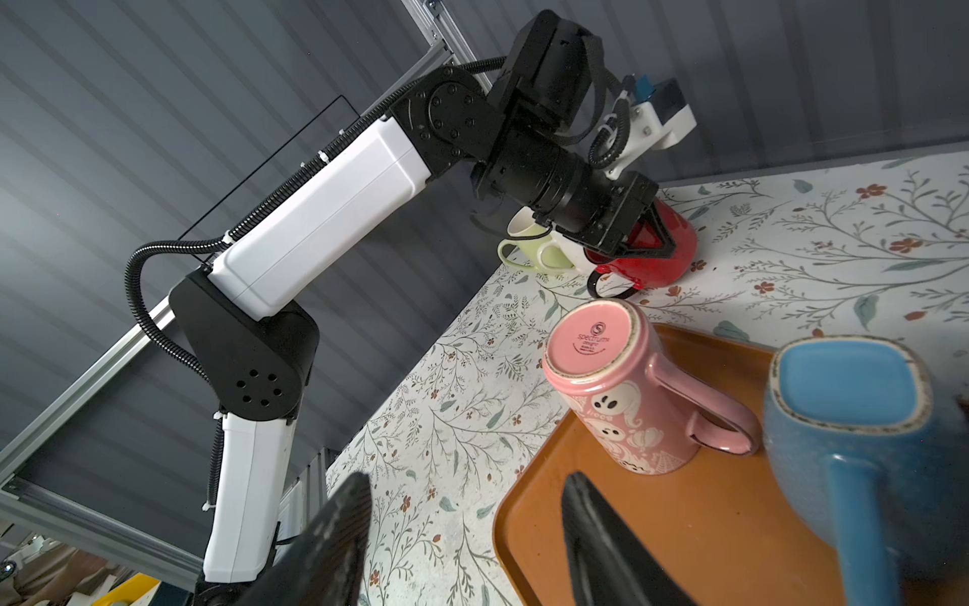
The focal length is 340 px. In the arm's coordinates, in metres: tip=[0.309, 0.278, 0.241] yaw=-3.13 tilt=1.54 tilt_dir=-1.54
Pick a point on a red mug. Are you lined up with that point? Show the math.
Red mug: at (666, 262)
Spot straight below the gripper: below the image
Gap right in the image ≈ 0.144 m
Gap up in the image ≈ 0.275 m
Image right, in the arm's axes = (cos(yaw), sin(yaw)) = (cos(-3.13), sin(-3.13)) = (-1.000, -0.012)
Image up, in the arm's axes = (-sin(yaw), cos(yaw)) = (0.012, -1.000)
Move = gap right · image right + gap up · image up = 0.144 · (-1.000, -0.012) + 0.275 · (0.012, -1.000) = (-0.141, -0.277) m
Goal = tip + move = (0.309, 0.278) + (-0.141, -0.277) = (0.168, 0.001) m
Distance to move = √((-0.141)² + (-0.277)²) = 0.311 m
Lined up (within 0.02 m)? 0.311 ≥ 0.02, so no
